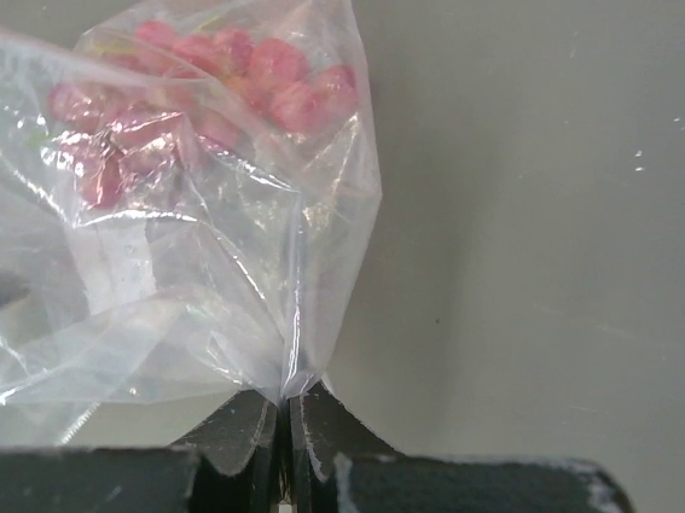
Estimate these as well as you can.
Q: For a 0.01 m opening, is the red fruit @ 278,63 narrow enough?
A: no
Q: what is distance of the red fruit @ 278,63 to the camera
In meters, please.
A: 0.213 m
